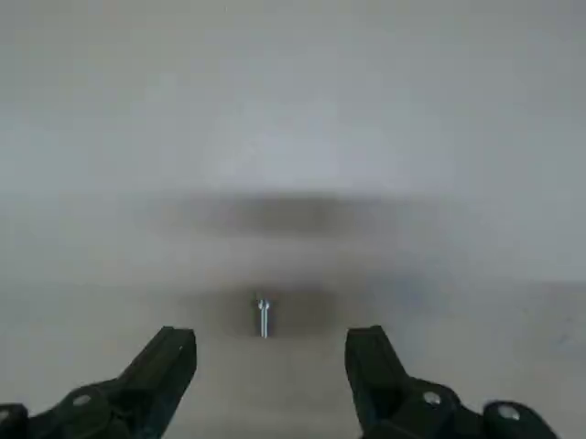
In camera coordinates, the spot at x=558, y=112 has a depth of 9.9 inches.
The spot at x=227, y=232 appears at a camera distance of 10.5 inches.
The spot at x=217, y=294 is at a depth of 10.7 inches.
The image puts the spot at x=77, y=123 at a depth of 10.2 inches.
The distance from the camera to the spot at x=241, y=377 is 10.9 inches.
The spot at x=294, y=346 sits 10.8 inches from the camera.
